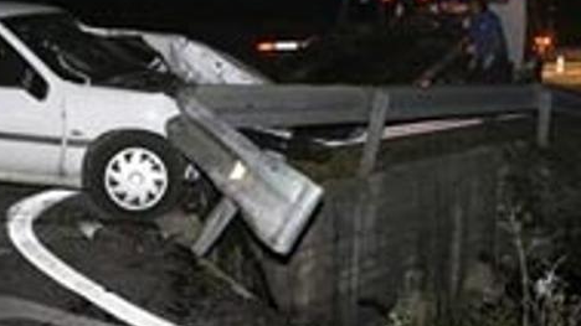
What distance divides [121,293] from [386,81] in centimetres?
751

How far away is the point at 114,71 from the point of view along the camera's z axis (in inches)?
376

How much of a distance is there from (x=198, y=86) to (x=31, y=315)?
6.94 ft

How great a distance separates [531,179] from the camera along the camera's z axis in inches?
499

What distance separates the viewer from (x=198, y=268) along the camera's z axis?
751cm

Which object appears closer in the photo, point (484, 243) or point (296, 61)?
point (484, 243)

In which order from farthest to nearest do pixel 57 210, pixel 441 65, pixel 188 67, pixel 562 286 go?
pixel 441 65 → pixel 188 67 → pixel 57 210 → pixel 562 286

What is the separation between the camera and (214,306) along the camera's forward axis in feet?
22.2

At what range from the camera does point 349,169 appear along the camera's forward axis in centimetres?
909

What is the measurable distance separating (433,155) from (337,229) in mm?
2303

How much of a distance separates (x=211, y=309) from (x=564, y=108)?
7264 mm

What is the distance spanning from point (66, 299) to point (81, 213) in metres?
2.08

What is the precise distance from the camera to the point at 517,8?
21319 millimetres

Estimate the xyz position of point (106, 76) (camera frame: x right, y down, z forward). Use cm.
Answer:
(-127, -60, 937)

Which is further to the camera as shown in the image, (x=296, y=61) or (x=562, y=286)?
(x=296, y=61)

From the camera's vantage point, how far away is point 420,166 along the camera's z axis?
1028cm

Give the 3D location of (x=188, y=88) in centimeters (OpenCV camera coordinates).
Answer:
(-59, -43, 791)

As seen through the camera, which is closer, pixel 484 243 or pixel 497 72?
pixel 484 243

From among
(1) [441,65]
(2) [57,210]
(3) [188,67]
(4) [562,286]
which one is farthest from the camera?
(1) [441,65]

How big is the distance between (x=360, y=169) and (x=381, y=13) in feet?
36.9

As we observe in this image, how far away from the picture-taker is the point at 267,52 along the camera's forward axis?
65.7ft

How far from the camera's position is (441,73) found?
14483 millimetres

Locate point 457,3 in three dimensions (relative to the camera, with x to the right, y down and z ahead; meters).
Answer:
(2.39, -2.30, 19.74)
